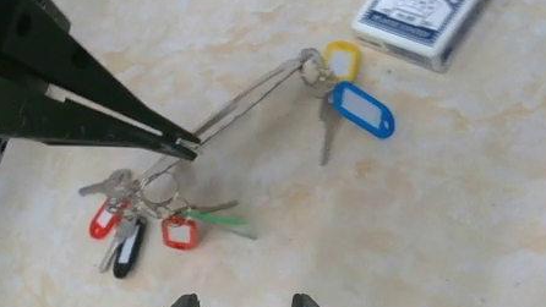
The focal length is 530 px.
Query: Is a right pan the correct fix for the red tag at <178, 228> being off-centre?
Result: no
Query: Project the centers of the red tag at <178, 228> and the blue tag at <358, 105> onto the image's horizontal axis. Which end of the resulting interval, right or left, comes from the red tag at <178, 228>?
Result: left
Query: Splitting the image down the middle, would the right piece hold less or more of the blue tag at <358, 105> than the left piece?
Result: more
